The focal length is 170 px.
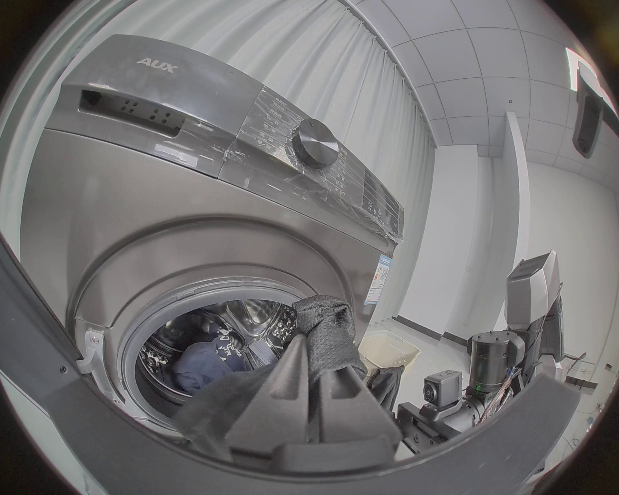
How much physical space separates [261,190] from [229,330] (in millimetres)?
529

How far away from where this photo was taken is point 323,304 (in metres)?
0.093

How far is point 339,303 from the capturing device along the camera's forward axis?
95mm

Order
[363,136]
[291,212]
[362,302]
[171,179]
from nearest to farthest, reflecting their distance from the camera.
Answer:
[171,179], [291,212], [362,302], [363,136]

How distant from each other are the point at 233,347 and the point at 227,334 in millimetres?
56

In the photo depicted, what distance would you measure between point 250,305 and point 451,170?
10.015 feet

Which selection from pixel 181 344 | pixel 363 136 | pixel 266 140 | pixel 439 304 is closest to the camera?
pixel 266 140

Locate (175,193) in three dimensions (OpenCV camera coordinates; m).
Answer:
(-0.118, -0.047, 0.120)

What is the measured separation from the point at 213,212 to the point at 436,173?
120.19 inches

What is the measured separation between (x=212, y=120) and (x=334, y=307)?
0.178 metres

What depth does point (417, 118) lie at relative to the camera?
1569 millimetres

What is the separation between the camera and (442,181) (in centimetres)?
201.4

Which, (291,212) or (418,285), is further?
(418,285)

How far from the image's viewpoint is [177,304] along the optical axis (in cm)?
13.8

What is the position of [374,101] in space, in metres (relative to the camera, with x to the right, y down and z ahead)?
(0.521, -1.164, 1.024)

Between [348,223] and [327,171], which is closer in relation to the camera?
[327,171]

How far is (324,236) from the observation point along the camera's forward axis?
0.233 metres

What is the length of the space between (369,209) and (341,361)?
248 mm

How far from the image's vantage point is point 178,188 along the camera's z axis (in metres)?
0.120

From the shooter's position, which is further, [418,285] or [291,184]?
[418,285]

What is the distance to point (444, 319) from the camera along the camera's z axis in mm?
1707

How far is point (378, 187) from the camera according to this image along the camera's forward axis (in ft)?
0.968

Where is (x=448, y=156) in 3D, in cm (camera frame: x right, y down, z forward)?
(220.9, -142.6, 196.9)
